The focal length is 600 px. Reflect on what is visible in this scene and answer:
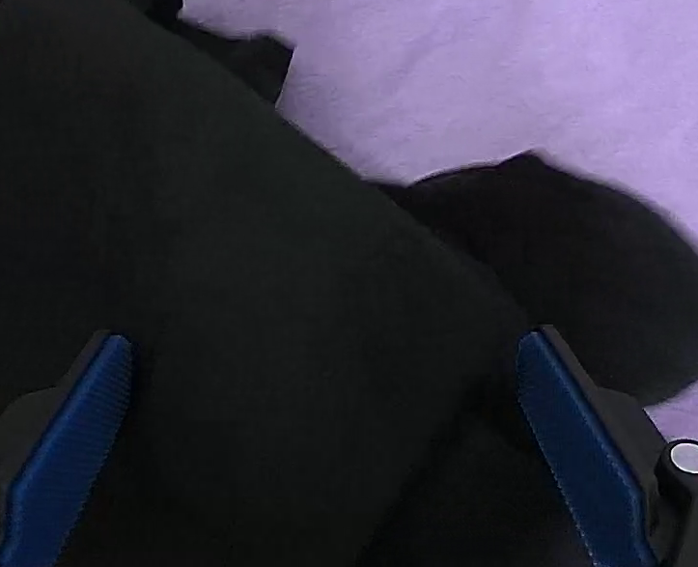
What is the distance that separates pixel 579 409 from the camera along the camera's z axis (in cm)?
8.9

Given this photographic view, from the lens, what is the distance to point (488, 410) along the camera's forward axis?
124 mm

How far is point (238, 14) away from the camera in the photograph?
0.921 feet

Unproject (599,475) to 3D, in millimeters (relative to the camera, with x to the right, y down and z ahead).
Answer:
(37, 30, 80)

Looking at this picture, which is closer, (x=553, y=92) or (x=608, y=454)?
(x=608, y=454)

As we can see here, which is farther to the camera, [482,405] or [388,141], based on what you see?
[388,141]

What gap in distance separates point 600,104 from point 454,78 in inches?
2.54

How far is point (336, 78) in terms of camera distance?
25.9 cm

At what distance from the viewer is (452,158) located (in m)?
0.233

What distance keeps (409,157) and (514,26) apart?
76 millimetres

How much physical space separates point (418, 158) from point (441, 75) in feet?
0.133

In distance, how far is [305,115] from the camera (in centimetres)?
26.0

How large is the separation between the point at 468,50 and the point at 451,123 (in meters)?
0.036

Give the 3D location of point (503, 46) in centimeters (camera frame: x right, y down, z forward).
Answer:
(6.7, -10.0, 23.5)

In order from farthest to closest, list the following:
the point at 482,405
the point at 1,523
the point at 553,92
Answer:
1. the point at 553,92
2. the point at 482,405
3. the point at 1,523

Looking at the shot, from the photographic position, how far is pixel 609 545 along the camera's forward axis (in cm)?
7.3

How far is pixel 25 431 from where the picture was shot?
0.264 feet
